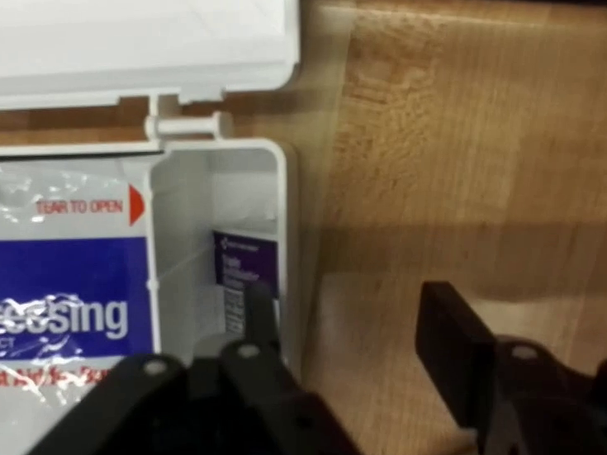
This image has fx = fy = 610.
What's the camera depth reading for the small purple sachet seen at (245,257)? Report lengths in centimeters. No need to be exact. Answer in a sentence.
In this image, the depth of the small purple sachet seen at (245,257) is roughly 20 cm.

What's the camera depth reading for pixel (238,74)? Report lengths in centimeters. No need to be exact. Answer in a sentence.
In this image, the depth of pixel (238,74) is roughly 19 cm.

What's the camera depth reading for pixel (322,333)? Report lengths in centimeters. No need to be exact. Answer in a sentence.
In this image, the depth of pixel (322,333) is roughly 21 cm.

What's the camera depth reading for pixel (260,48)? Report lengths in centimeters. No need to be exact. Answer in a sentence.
In this image, the depth of pixel (260,48) is roughly 19 cm.

